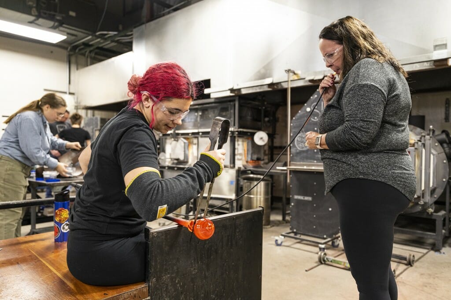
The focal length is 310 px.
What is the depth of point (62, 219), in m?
1.540
